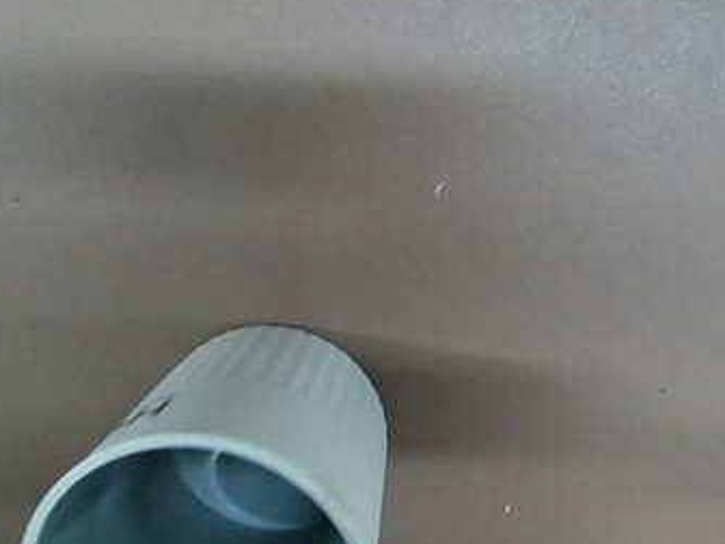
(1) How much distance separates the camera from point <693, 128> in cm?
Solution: 24.7 cm
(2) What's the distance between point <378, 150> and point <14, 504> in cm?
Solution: 18.2 cm
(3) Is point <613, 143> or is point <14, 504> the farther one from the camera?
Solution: point <14, 504>
